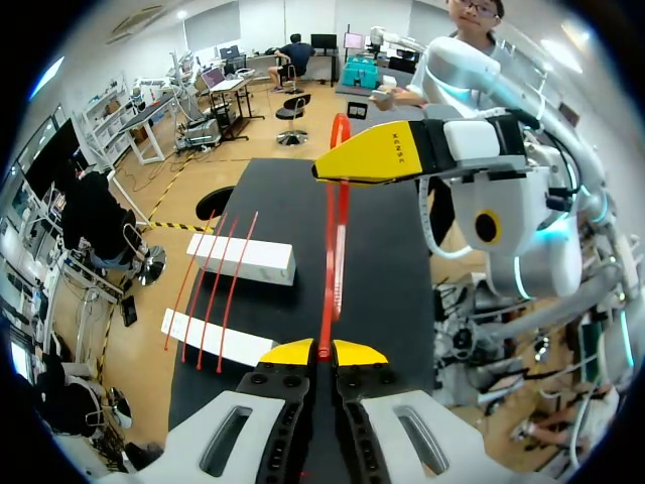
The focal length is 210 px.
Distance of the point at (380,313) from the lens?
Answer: 52.6 cm.
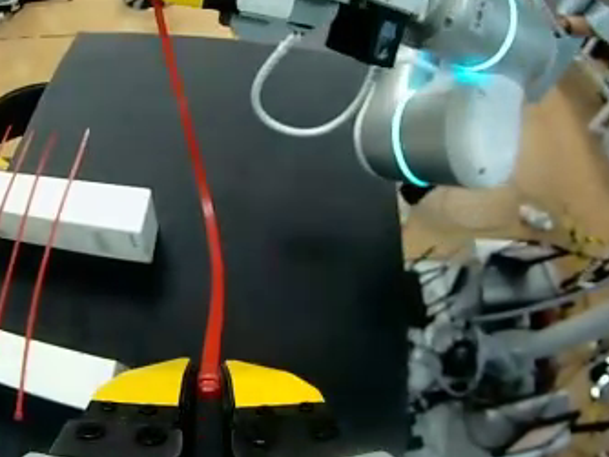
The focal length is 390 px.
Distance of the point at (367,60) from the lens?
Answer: 24.6 cm.
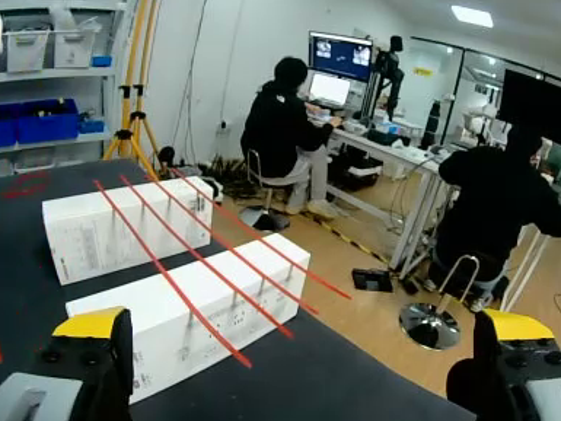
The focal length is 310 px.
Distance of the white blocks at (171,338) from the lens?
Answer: 25.7 cm.
